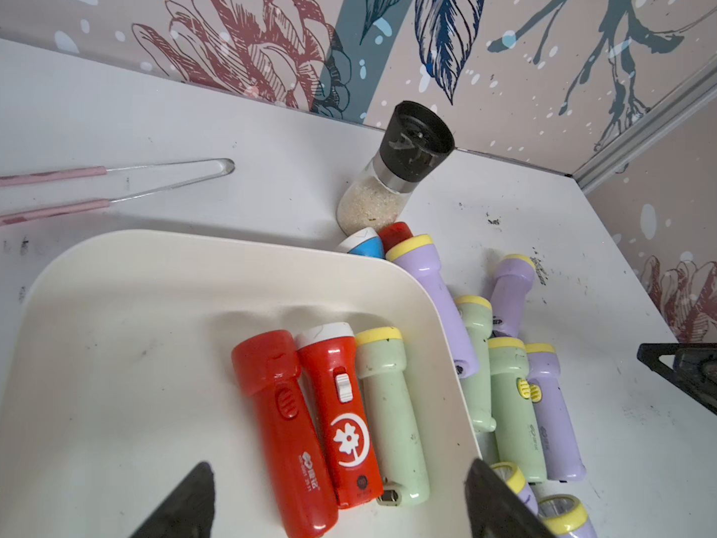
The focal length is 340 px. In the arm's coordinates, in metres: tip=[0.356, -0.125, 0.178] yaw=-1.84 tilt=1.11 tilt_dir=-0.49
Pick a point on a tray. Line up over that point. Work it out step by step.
Tray: at (122, 405)
Spot straight below the gripper: (238, 503)
Gap right in the image: about -0.082 m
Gap up in the image: about 0.048 m
Image right, in the arm's axes = (cos(yaw), sin(yaw)) = (cos(-1.84), sin(-1.84)) = (-0.266, -0.964)
Image up, in the arm's axes = (-sin(yaw), cos(yaw)) = (0.964, -0.266)
Move = gap right * image right + gap up * image up = -0.082 * (-0.266, -0.964) + 0.048 * (0.964, -0.266) = (0.068, 0.066) m
Goal = tip + move = (0.356, -0.125) + (0.068, 0.066) = (0.424, -0.059) m
Length of the move = sqrt(0.068^2 + 0.066^2) = 0.095 m
Lined up to begin with (within 0.02 m)? 0.095 >= 0.02, so no
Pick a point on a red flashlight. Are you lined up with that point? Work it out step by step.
Red flashlight: at (265, 355)
Spot straight below the gripper: (238, 503)
Gap right in the image: about -0.003 m
Gap up in the image: about 0.076 m
Image right, in the arm's axes = (cos(yaw), sin(yaw)) = (cos(-1.84), sin(-1.84)) = (-0.266, -0.964)
Image up, in the arm's axes = (-sin(yaw), cos(yaw)) = (0.964, -0.266)
Move = gap right * image right + gap up * image up = -0.003 * (-0.266, -0.964) + 0.076 * (0.964, -0.266) = (0.074, -0.017) m
Goal = tip + move = (0.356, -0.125) + (0.074, -0.017) = (0.430, -0.142) m
Length of the move = sqrt(0.074^2 + (-0.017)^2) = 0.076 m
Lined up (within 0.02 m)? 0.076 >= 0.02, so no
